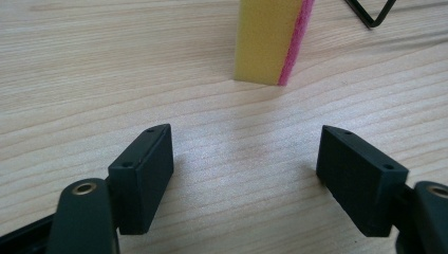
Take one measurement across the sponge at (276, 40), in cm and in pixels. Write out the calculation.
Actual span ~ 2.9 cm
Edges: (236, 37), (300, 43)
Span in pixels = sqrt((300 - 236)**2 + (43 - 37)**2) = 64 px
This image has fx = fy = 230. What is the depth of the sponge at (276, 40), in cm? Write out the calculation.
Depth = focal length * actual span / span in pixels = 230 * 2.9 / 64 = 10.4 cm
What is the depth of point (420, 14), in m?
0.166
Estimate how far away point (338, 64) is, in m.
0.141
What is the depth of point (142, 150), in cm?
7.1
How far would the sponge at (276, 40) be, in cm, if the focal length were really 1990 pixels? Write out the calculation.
Depth = focal length * actual span / span in pixels = 1990 * 2.9 / 64 = 90.2 cm
